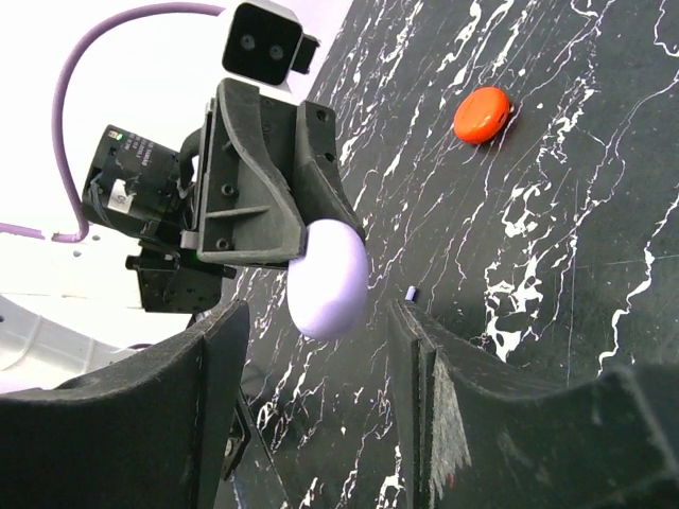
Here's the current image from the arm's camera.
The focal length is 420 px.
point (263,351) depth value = 0.554 m
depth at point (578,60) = 0.308 m
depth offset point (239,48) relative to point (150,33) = -0.426 m
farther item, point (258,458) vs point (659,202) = Point (258,458)
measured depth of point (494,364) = 0.086 m
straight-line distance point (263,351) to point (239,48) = 0.399 m
